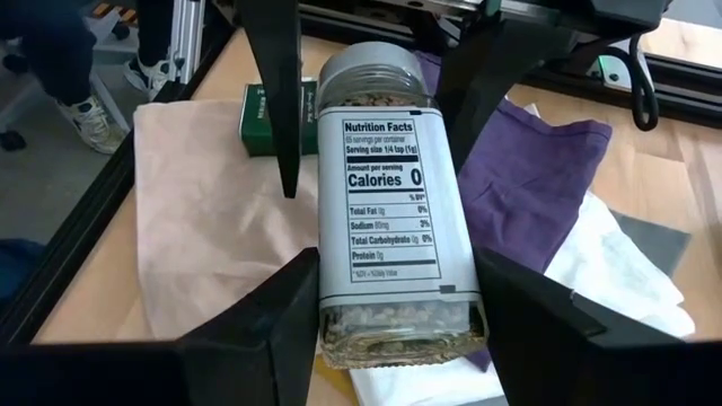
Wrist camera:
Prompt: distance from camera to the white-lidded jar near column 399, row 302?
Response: Around 8.7cm.

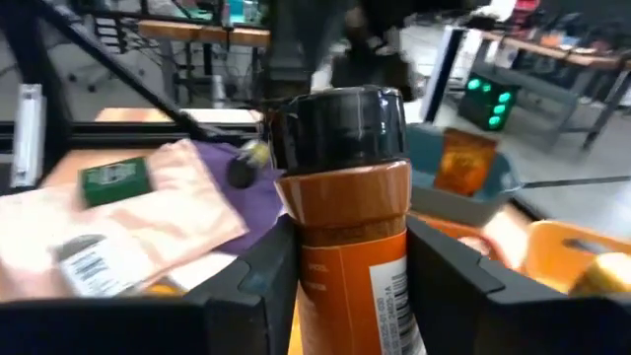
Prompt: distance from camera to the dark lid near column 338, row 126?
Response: Around 8.3cm.

